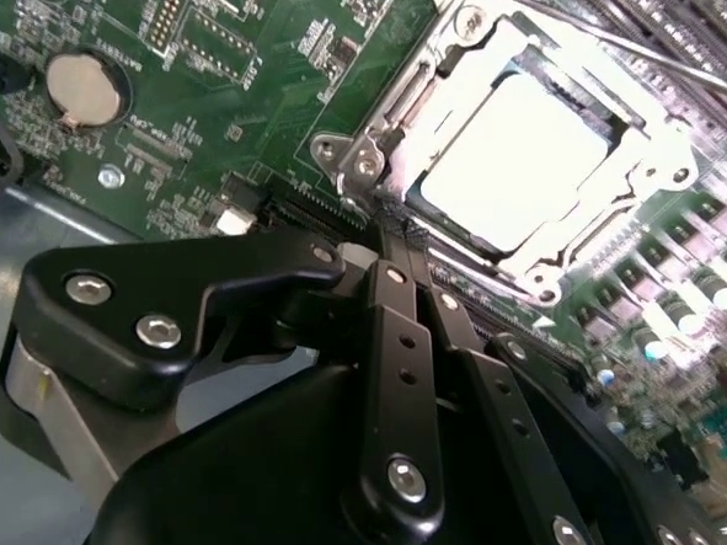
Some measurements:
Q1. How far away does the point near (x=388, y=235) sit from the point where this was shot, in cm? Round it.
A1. Approximately 15 cm.

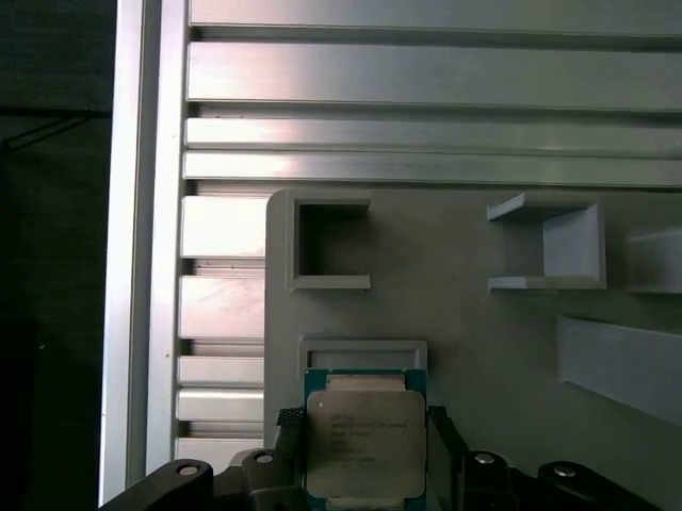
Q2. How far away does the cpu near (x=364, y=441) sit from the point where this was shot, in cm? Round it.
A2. Approximately 15 cm.

